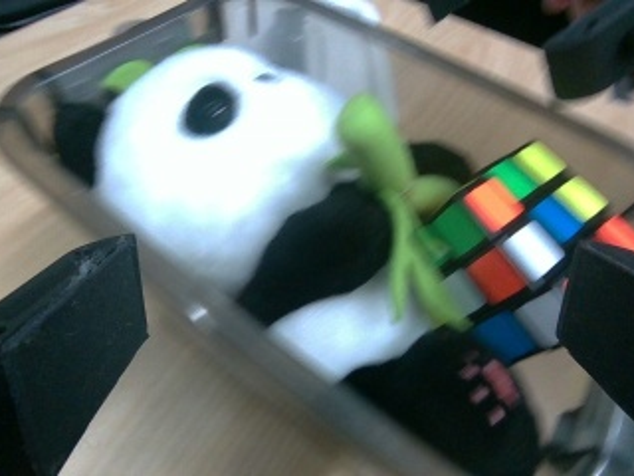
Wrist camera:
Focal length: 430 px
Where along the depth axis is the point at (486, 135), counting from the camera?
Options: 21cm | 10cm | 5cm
21cm
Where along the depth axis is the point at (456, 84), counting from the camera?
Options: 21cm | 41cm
21cm
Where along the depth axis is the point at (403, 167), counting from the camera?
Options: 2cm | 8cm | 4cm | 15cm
15cm
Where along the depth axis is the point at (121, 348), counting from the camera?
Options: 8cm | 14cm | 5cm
8cm
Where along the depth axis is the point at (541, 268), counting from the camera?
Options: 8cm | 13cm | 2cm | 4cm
13cm
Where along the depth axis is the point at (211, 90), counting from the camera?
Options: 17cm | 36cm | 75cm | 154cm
17cm
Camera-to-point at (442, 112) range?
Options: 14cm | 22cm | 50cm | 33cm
22cm
